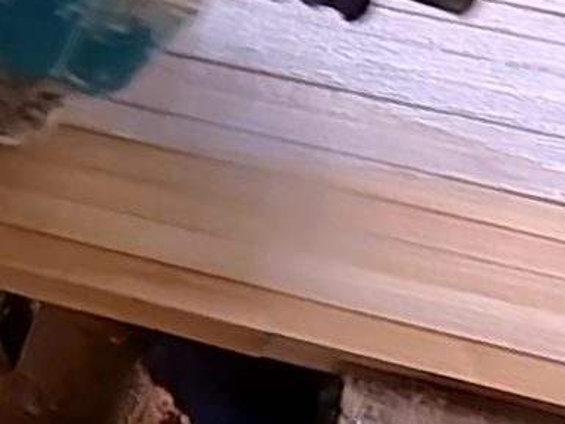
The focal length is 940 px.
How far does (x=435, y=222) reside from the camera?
45.7cm

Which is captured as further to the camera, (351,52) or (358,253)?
(351,52)

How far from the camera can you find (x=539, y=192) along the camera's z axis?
0.470 metres

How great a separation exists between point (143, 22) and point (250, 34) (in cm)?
15.9

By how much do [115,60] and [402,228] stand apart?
0.165 m

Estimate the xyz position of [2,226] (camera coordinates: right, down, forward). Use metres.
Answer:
(-0.131, 0.007, 0.433)

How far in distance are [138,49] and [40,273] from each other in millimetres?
132

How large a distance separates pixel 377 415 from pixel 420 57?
18.1 cm

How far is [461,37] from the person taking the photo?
502 millimetres

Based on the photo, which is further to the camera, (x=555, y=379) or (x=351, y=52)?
(x=351, y=52)

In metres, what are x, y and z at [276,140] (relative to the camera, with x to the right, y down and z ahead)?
(-0.004, -0.036, 0.466)

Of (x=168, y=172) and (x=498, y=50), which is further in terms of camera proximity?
(x=498, y=50)

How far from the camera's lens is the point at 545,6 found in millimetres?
521

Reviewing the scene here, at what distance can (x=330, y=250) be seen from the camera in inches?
17.55

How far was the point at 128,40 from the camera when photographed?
348 mm

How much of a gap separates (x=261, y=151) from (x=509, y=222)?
0.120m

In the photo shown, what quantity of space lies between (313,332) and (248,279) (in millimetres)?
37

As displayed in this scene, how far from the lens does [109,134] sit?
0.458 metres

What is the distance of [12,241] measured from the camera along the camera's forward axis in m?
0.431

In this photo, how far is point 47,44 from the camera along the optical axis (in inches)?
14.08

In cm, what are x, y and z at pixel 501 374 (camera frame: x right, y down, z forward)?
(9.3, 7.0, 43.7)
